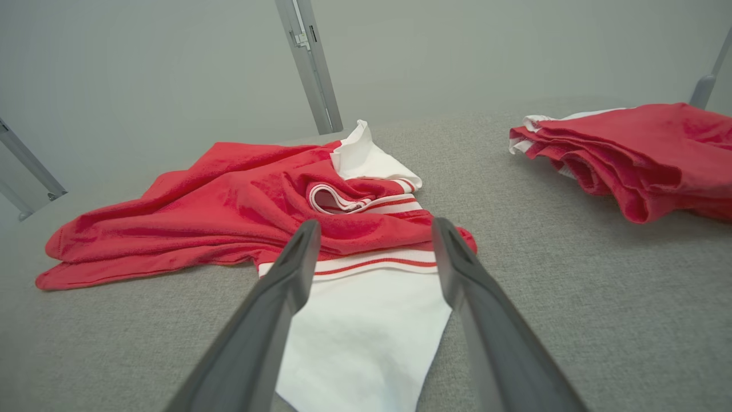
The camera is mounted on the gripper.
When you look at this picture and think about how far things are from the camera, which would you say is nearer, the point at (107, 282) or the sleeve located at (366, 320)?
Answer: Closer: the sleeve located at (366, 320)
How much deeper does the point at (124, 39) sit in the image than the point at (630, 177)?
Answer: My estimate is 49.9 centimetres.
So is the point at (169, 119) further from the camera than 200 centimetres, would you say?
Answer: No
Judge whether the point at (484, 185) lies more than 10 centimetres away from the camera.
Answer: Yes
What's the distance from my viewpoint to the point at (615, 350)?
Answer: Approximately 14.8 centimetres.
Estimate how far from the lens the point at (599, 162) is.
Answer: I'd estimate 19.1 centimetres.
